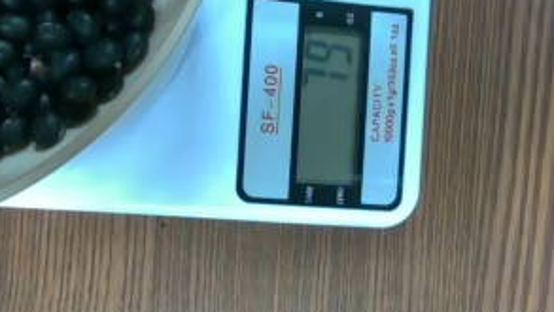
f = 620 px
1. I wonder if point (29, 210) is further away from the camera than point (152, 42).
Yes
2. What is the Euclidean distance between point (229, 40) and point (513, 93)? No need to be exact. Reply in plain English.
Best guess: 0.10 meters.
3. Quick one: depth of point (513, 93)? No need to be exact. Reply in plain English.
The depth is 0.22 meters.
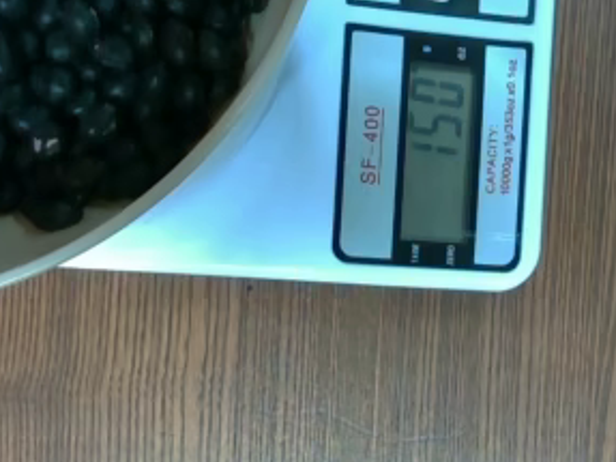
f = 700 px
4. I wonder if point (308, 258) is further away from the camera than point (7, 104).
Yes
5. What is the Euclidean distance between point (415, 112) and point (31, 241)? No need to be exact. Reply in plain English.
Best guess: 0.11 meters.
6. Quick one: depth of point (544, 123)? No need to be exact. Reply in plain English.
The depth is 0.20 meters.
